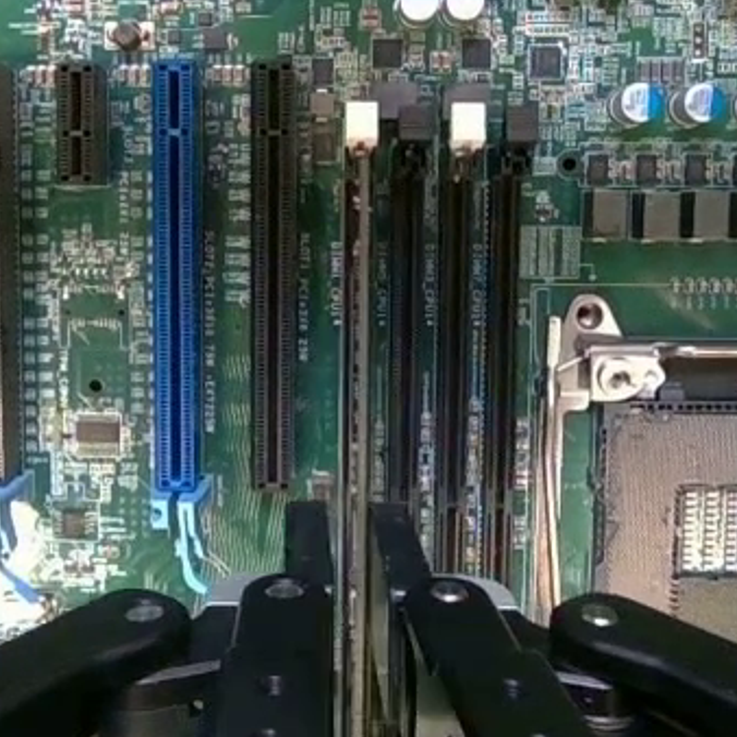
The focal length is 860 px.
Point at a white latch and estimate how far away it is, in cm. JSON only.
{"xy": [363, 127], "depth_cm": 16.5}
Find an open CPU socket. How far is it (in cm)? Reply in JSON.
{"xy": [711, 522], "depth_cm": 18.4}
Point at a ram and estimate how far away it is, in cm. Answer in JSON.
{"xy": [358, 456], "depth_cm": 18.6}
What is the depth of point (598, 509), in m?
0.18
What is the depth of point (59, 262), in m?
0.19
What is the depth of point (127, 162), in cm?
18.7
